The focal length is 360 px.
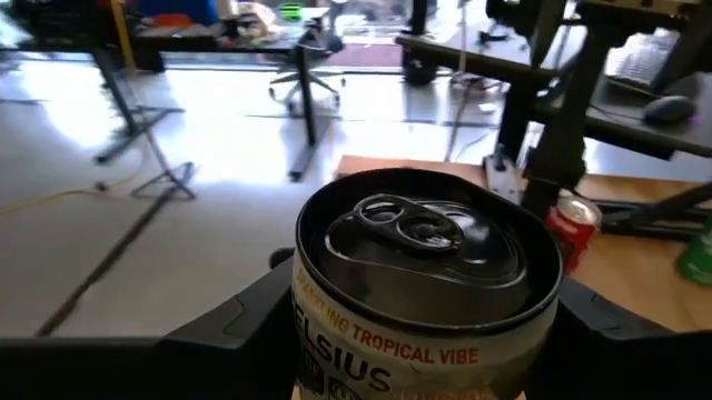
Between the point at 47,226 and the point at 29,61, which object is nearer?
the point at 47,226

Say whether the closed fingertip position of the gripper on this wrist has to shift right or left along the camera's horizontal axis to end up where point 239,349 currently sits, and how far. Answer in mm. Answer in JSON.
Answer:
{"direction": "left", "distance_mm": 28}

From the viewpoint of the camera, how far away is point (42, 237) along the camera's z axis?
1869 mm

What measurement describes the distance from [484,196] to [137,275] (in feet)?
6.291

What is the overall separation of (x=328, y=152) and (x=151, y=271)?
1.232m

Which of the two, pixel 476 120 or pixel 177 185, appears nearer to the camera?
pixel 177 185

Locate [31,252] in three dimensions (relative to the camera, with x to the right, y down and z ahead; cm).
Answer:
(-164.3, 24.6, 178.7)

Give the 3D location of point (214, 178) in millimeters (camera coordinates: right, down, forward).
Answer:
(-891, -157, 2210)

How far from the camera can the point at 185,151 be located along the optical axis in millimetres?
2460

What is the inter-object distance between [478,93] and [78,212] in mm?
2903

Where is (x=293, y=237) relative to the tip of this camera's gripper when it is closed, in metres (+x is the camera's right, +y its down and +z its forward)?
(-0.340, 0.148, 1.692)

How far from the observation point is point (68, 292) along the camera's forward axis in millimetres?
1592

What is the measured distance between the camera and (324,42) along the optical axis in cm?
201.0

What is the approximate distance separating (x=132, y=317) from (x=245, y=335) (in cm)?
175.4

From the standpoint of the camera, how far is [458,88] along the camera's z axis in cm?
306.6

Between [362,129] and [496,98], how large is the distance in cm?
117.8

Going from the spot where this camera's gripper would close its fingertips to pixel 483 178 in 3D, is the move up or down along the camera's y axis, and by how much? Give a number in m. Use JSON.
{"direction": "up", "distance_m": 0.071}

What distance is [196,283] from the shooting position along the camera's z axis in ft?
5.250

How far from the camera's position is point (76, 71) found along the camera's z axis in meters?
3.542

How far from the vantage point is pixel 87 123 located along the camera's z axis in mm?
2809

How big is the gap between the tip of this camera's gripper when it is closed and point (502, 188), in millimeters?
636

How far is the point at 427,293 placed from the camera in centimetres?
6.5

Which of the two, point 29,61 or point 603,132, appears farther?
point 29,61

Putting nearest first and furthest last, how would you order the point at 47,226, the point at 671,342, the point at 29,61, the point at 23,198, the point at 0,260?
the point at 671,342
the point at 0,260
the point at 47,226
the point at 23,198
the point at 29,61

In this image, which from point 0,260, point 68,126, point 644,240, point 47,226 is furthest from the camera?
point 68,126

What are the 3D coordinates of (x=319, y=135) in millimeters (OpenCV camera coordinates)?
(-279, -489, 2558)

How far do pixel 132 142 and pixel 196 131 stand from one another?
440 millimetres
